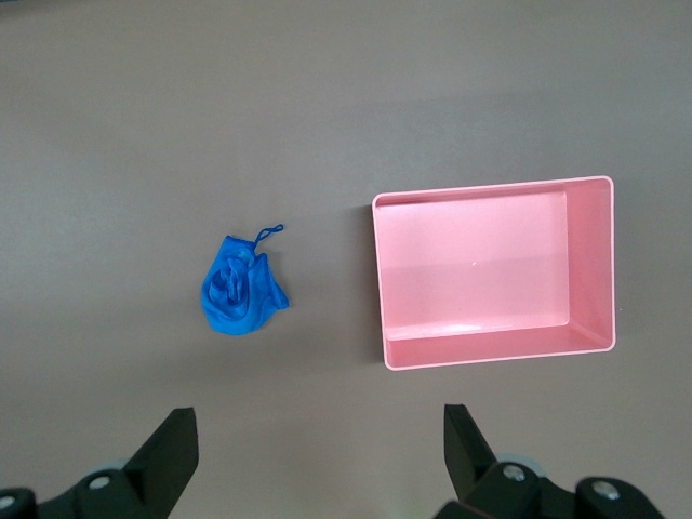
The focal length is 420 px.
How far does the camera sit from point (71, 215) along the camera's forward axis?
2.112ft

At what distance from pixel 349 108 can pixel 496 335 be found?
0.418 m

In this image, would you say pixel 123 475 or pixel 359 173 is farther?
pixel 359 173

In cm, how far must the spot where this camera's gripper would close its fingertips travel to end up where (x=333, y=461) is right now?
60.0

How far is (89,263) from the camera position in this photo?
653 mm

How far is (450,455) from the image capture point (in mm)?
143

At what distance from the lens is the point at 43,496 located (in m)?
0.698

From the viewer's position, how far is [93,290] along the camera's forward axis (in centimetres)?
65.8

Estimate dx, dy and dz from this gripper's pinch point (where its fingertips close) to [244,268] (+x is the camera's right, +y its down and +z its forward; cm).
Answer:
(-14.6, -4.8, 46.9)

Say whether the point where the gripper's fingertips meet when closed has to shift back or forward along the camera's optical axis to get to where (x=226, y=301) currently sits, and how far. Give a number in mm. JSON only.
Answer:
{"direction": "forward", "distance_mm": 469}

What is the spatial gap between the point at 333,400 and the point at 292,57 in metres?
0.538

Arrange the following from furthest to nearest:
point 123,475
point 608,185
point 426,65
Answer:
point 426,65 > point 608,185 > point 123,475

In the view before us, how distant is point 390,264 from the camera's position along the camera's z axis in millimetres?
655

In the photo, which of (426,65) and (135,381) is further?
(135,381)

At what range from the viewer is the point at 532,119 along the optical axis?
2.076 feet

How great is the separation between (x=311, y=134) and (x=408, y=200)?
176 millimetres

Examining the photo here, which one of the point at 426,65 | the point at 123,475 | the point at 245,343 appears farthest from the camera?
the point at 245,343

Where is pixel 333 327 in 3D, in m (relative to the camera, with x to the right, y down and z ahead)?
(-0.024, 0.105, 0.669)

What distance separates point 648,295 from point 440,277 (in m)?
0.340

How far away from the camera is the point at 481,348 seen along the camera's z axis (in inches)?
24.39

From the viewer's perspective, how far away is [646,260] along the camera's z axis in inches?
26.00

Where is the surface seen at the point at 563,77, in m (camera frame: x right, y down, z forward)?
(0.325, -0.278, 0.626)

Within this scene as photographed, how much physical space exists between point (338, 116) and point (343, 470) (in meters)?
0.575

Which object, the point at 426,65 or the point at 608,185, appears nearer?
the point at 608,185

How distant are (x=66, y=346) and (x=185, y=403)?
0.211 meters

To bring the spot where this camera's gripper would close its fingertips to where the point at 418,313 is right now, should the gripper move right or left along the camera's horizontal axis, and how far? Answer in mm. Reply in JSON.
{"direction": "right", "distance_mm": 123}

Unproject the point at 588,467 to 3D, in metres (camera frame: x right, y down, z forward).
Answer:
(0.407, 0.350, 0.703)
